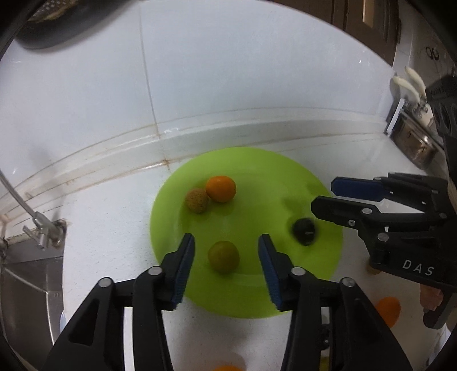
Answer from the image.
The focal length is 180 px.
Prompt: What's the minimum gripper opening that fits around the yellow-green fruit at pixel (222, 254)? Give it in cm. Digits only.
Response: 2.8

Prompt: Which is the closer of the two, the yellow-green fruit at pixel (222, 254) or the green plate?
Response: yellow-green fruit

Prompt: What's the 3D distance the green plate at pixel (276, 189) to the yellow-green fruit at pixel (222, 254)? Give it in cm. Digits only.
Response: 11.7

